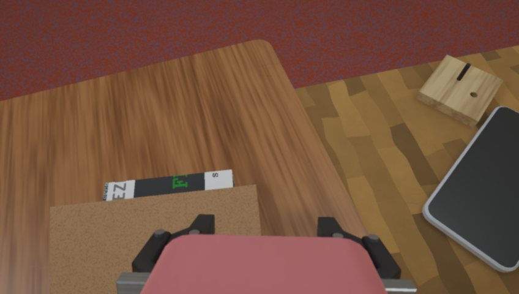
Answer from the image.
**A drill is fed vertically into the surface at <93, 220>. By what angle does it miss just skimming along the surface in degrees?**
~68°

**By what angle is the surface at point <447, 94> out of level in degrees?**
~0°

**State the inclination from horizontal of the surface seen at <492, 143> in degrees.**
~0°

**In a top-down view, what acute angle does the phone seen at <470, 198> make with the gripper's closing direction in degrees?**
~48°

